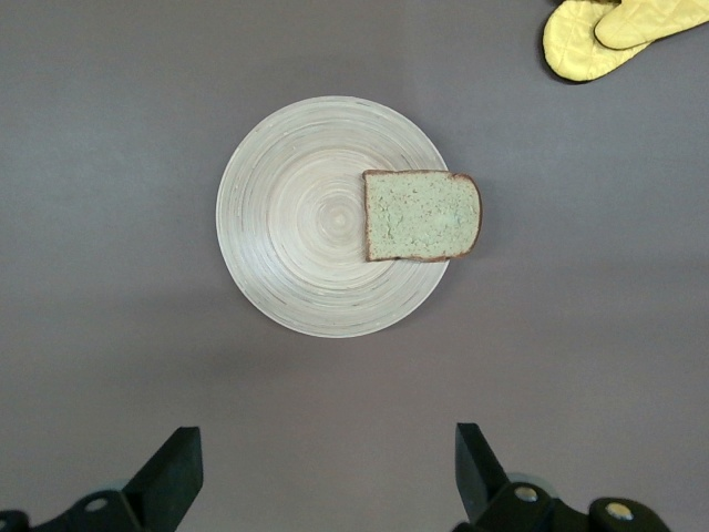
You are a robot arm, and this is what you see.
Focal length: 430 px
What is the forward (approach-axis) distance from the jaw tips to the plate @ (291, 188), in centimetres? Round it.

around 40 cm

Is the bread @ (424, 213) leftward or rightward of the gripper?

right

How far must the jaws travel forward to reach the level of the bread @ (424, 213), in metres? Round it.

around 0.37 m

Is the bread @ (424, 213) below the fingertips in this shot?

no

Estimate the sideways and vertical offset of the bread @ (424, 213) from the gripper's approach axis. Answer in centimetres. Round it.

right 9 cm, up 10 cm

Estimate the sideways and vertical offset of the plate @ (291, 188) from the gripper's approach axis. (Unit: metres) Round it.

left 0.08 m, up 0.13 m

